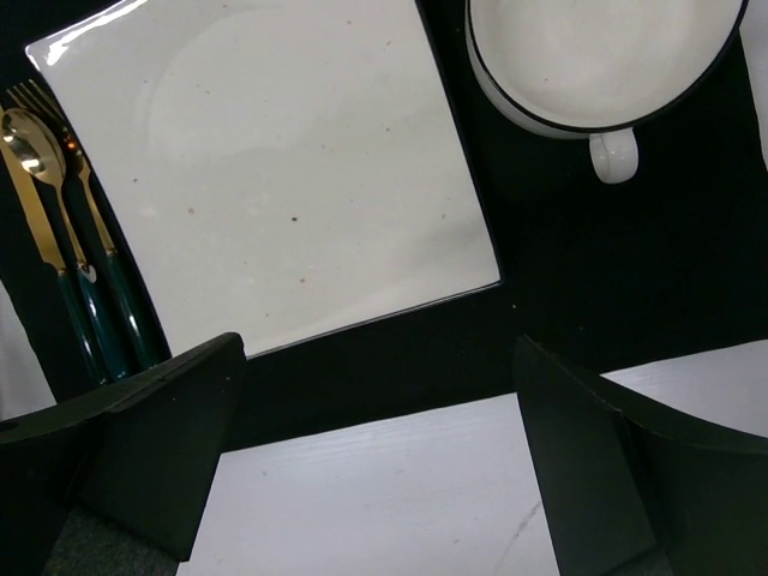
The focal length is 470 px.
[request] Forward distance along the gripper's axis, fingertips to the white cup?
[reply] About 151 mm
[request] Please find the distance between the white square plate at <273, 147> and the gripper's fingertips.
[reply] About 165 mm
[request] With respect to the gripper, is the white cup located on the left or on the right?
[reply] Right
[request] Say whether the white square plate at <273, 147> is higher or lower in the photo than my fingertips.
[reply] Higher
